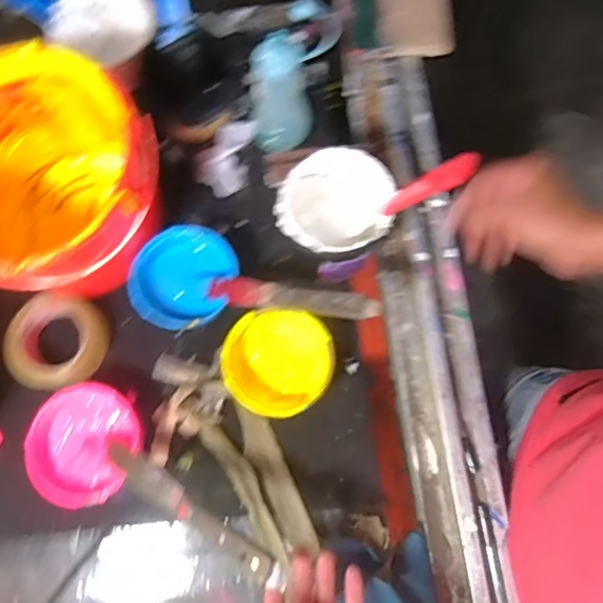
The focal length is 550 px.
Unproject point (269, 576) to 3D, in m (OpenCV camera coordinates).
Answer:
(-0.027, 0.223, 0.460)

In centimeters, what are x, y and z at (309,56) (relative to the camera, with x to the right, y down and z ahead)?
(0.8, -26.0, 57.1)

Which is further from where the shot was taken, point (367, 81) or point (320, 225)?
point (367, 81)

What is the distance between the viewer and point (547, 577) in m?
0.421

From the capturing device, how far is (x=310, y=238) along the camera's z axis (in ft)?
1.765

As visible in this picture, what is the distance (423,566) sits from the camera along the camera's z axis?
0.602 meters

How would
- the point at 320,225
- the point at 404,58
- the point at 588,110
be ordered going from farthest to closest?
1. the point at 588,110
2. the point at 404,58
3. the point at 320,225

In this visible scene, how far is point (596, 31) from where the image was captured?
1.696 meters

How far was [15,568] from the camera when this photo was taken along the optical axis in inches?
24.27

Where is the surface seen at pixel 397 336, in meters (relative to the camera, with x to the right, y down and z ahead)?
(0.114, 0.041, 0.680)

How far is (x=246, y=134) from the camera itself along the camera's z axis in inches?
27.55

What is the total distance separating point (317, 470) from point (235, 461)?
0.094 metres

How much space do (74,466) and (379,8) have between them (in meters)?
0.669

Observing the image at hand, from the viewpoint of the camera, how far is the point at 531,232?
0.500m

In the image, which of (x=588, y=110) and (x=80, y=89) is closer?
(x=80, y=89)

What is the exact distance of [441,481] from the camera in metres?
0.638

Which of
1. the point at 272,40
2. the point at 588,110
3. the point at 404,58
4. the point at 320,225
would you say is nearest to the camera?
the point at 272,40

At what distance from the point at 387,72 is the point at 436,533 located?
22.07 inches

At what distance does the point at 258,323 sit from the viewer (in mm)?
655

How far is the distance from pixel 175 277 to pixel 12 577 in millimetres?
388

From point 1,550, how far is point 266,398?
13.89 inches

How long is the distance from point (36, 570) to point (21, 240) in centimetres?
39.3

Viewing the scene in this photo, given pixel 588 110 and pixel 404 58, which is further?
pixel 588 110
